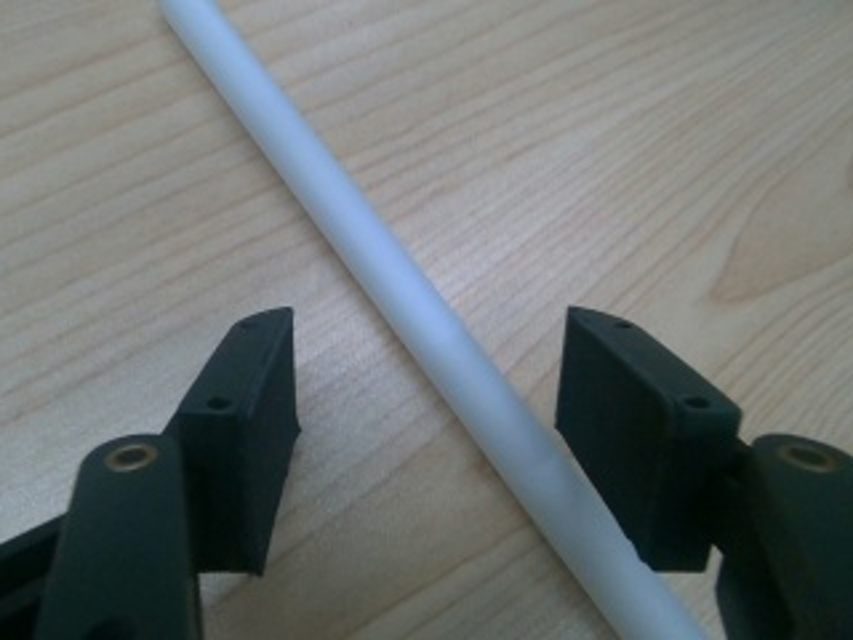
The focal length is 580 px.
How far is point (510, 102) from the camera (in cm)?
15.5
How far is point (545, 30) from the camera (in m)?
0.166
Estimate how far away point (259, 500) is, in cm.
7.5
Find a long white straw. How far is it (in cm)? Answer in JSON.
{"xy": [643, 612], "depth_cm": 10.3}
